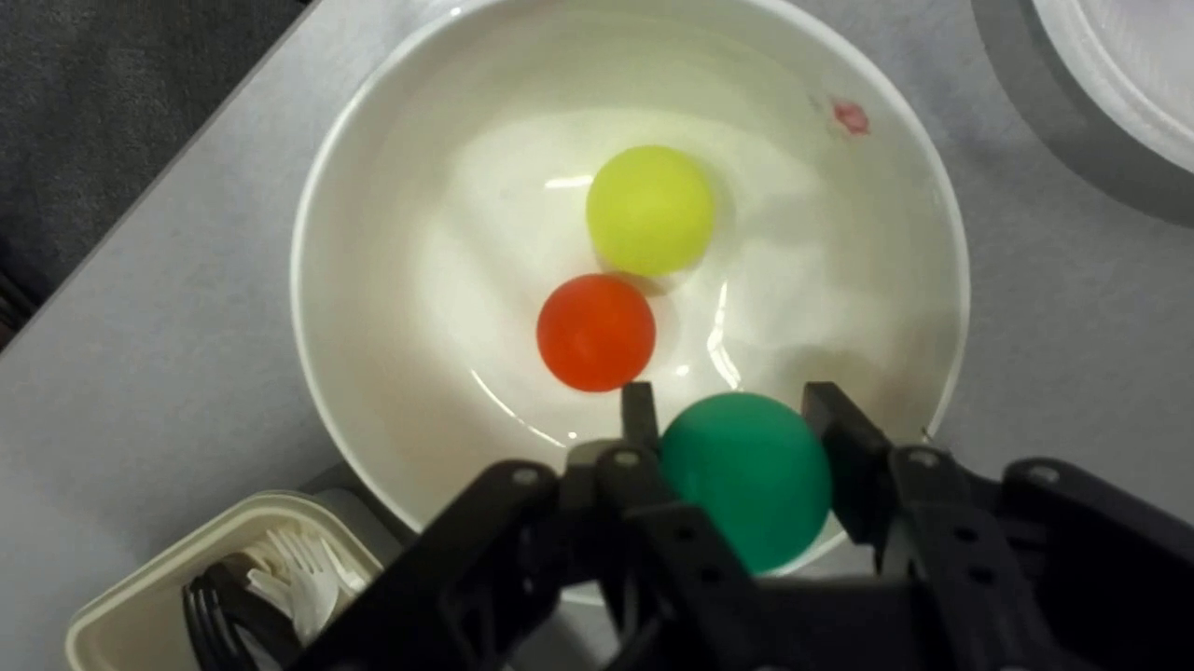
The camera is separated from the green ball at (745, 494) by fifteen centimetres.
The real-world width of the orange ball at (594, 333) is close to four centimetres.
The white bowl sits twenty-one centimetres from the camera.
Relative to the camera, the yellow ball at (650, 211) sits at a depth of twenty-one centimetres.
